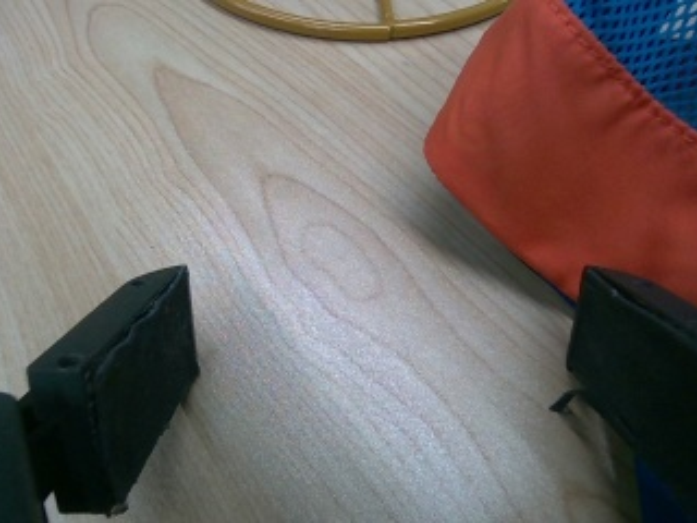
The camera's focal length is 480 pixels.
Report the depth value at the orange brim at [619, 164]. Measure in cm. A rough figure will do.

The depth is 9 cm.

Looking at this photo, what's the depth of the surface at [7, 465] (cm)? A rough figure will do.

It's roughly 5 cm from the lens.

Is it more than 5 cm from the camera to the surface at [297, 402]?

Yes.

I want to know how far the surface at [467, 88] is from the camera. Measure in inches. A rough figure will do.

Approximately 4 in.

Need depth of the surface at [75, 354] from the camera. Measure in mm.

It's 60 mm away.

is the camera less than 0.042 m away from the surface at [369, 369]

No.

